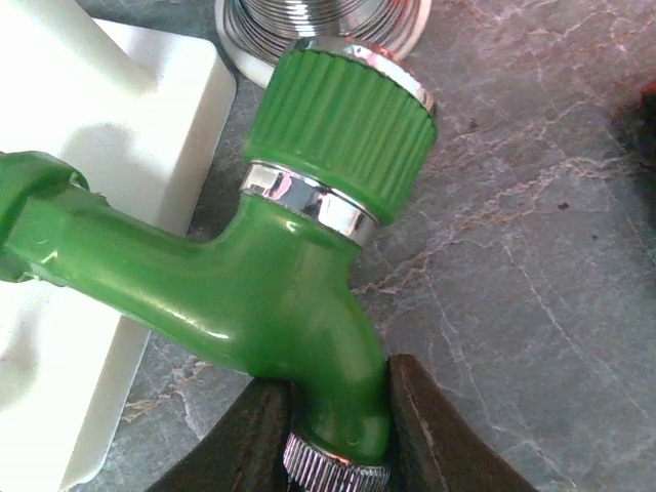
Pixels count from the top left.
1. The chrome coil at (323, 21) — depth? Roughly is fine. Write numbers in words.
ten centimetres
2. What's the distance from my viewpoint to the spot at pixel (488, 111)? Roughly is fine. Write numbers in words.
eleven centimetres
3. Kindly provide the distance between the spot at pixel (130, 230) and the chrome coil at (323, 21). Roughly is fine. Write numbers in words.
seven centimetres
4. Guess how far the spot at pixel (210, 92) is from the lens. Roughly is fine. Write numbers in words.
ten centimetres
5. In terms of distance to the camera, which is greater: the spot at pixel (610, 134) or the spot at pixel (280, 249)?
the spot at pixel (610, 134)
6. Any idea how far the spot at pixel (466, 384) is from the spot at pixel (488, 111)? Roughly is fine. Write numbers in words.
seven centimetres
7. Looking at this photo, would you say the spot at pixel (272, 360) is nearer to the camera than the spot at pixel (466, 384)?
yes
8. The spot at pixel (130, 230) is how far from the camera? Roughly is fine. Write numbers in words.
eight centimetres
